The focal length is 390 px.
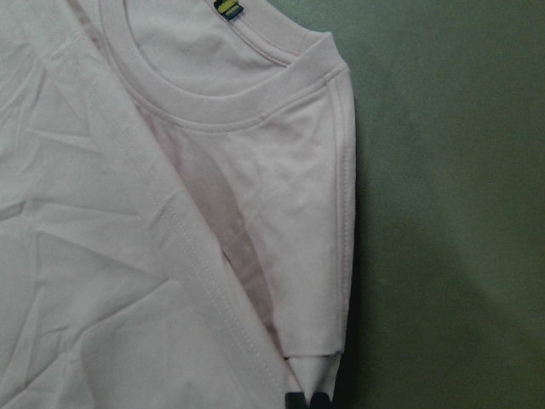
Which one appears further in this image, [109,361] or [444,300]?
[109,361]

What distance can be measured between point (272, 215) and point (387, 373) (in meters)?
0.096

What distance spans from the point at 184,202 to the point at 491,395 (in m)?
0.175

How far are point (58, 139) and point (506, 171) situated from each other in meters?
0.251

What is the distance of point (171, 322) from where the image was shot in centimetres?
21.5

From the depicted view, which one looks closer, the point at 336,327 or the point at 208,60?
the point at 336,327

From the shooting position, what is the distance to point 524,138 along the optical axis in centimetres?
19.2

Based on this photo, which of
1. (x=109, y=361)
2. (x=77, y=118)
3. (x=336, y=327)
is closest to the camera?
(x=336, y=327)

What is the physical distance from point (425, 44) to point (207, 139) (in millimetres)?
128

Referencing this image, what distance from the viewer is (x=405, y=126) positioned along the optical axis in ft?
0.668

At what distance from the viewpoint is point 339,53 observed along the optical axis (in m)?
0.214

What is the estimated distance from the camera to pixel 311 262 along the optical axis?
7.36 inches

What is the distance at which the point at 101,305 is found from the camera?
0.223 metres

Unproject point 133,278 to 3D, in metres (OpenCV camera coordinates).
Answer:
(-0.079, 0.042, 0.222)

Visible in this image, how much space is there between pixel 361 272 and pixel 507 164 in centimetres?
8.8

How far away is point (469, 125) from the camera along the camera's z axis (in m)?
0.198

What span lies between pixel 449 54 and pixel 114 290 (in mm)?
222

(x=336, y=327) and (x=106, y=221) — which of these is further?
(x=106, y=221)

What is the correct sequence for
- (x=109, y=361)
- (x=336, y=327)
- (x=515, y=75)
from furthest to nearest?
(x=109, y=361) → (x=515, y=75) → (x=336, y=327)

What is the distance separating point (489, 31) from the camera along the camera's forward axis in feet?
0.661

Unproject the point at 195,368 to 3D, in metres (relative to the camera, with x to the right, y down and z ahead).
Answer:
(-0.042, 0.088, 0.209)

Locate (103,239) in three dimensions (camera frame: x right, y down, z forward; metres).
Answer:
(-0.099, 0.021, 0.229)

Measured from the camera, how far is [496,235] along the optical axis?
0.189 metres
